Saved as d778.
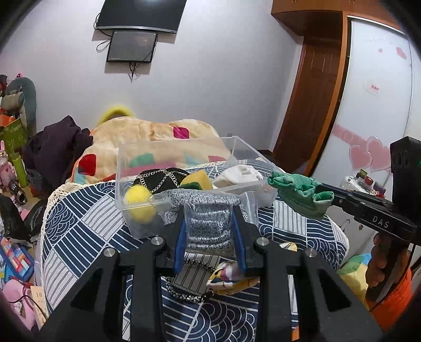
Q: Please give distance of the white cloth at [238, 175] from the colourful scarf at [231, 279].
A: 7.9 inches
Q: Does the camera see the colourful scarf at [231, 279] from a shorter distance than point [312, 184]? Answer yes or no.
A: Yes
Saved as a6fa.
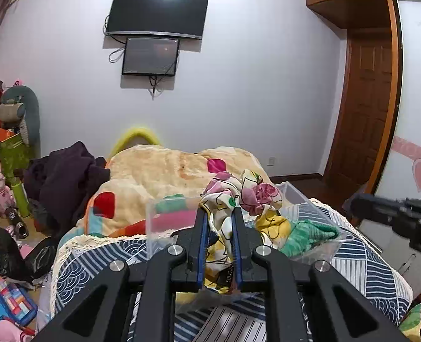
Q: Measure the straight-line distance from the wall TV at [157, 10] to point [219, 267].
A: 60.5 inches
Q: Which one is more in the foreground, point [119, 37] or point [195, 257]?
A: Point [195, 257]
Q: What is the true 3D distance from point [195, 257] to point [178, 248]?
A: 0.4 inches
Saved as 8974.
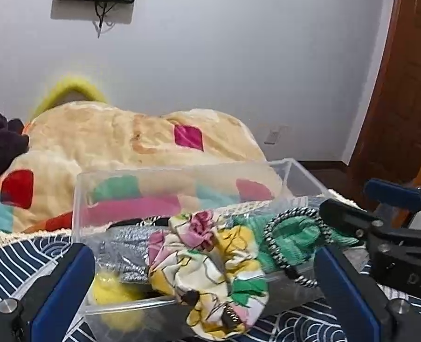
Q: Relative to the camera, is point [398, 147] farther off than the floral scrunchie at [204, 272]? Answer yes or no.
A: Yes
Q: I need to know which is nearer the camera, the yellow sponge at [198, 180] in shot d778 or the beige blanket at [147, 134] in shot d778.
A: The yellow sponge
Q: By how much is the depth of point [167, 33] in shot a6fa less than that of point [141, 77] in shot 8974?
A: 13.7 inches
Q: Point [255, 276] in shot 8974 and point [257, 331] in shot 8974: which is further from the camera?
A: Point [257, 331] in shot 8974
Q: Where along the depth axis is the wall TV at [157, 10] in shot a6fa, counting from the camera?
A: 38.6 inches
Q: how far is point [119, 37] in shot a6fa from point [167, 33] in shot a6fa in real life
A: 14.5 inches
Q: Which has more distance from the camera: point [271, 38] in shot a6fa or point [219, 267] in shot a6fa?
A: Point [271, 38] in shot a6fa
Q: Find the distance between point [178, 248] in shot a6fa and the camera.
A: 3.3 inches
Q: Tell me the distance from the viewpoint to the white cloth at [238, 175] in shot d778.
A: 10.7 inches
